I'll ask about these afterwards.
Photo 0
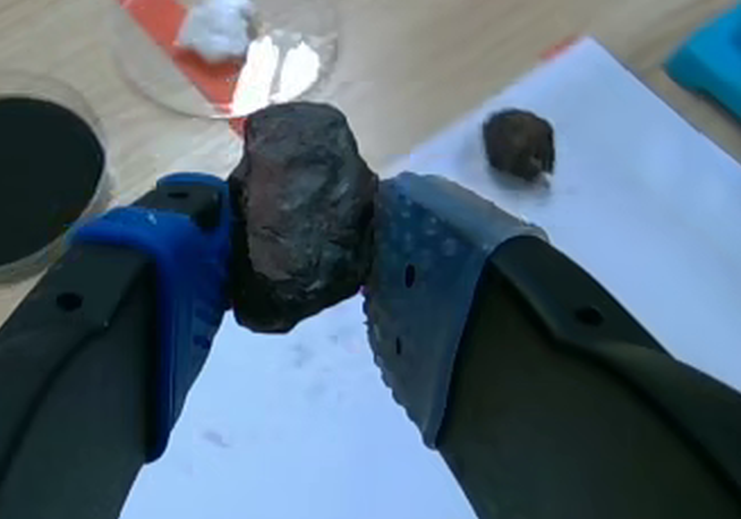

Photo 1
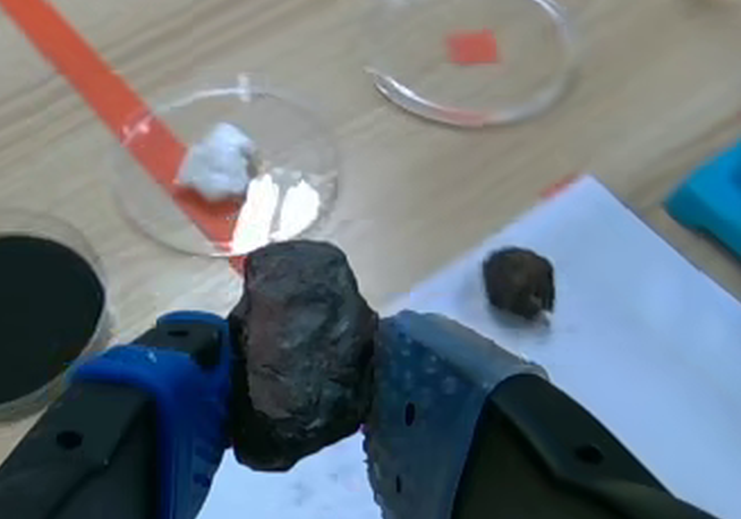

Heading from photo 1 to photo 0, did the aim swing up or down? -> Down.
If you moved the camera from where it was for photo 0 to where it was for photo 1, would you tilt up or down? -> Up.
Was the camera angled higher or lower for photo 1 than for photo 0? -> Higher.
